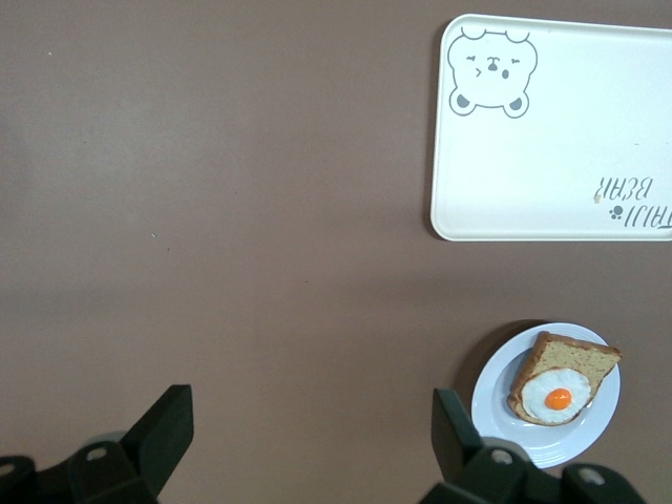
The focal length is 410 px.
<question>Would a 20 cm gap between the fingers be too small for the fried egg? Write 1 for yes and 0 for no.</question>
<answer>0</answer>
<question>Going by the picture alone, is the fried egg up or down from the tray at (553, 142)? One word.</question>
<answer>down</answer>
<question>Which direction on screen, down or up, brings the plate at (549, 446) to the plain brown wholemeal bread slice?</question>
<answer>up</answer>
<question>Holding the camera still, in which sideways direction must the plain brown wholemeal bread slice be moved to be centred in the image?</question>
<answer>left</answer>
